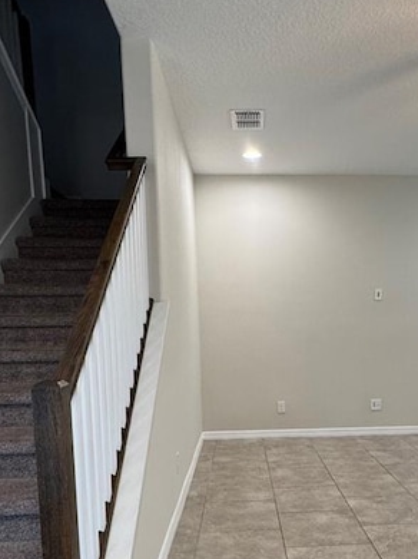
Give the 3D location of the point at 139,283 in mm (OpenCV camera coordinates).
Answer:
(-329, 60, 2521)

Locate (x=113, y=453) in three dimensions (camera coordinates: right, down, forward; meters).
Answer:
(-0.37, 0.70, 1.83)

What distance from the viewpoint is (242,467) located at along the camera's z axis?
12.9ft

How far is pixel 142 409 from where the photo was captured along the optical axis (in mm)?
2152

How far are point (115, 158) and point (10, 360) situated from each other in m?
1.28

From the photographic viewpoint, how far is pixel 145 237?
8.94 ft

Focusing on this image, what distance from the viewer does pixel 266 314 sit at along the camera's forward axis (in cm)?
512

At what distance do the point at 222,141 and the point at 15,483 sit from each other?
129 inches

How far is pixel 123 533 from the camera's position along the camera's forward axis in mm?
1649

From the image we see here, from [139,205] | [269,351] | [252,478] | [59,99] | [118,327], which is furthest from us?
[59,99]

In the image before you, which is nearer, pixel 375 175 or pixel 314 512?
pixel 314 512

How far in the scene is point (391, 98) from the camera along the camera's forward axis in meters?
3.51

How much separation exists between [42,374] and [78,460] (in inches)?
61.6

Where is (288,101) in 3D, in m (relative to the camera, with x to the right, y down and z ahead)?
(0.60, -1.17, 3.65)

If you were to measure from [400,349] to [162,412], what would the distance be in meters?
3.48

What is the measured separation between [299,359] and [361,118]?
7.84ft

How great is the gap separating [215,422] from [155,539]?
9.53ft

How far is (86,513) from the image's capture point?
1.44 metres

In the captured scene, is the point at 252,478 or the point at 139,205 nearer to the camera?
the point at 139,205

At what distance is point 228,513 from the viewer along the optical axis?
2917mm

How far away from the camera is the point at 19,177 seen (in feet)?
14.7

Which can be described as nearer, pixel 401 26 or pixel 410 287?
pixel 401 26

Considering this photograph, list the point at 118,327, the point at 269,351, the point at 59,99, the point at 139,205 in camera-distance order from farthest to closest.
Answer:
the point at 59,99 > the point at 269,351 > the point at 139,205 > the point at 118,327
